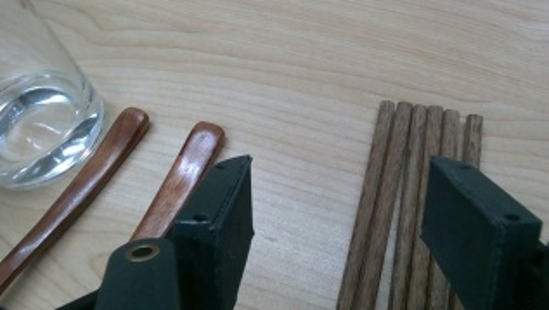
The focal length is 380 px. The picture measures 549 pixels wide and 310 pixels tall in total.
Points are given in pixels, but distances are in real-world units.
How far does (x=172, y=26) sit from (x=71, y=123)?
8.4 centimetres

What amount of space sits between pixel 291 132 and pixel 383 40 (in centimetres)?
7.5

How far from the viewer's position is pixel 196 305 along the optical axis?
75mm

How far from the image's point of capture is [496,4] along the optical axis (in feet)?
0.66

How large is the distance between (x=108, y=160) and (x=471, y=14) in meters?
0.20

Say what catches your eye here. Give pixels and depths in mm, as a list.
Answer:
- chopsticks (413, 212): 145 mm

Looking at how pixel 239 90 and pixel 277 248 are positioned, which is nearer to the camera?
pixel 277 248

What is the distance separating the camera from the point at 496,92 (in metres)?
0.17

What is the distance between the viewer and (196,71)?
207 millimetres

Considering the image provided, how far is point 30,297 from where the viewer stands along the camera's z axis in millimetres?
158

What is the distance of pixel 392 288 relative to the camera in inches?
5.29

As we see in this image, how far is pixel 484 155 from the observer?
15.8 centimetres

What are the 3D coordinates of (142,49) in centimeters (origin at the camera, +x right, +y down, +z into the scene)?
(-7.5, -6.0, 22.2)

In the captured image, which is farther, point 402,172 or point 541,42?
point 541,42

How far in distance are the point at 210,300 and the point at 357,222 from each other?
8.8 centimetres

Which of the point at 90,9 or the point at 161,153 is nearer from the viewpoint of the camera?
the point at 161,153

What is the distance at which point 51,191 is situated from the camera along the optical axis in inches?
7.14

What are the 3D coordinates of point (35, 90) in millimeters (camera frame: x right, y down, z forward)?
(-95, -26, 159)
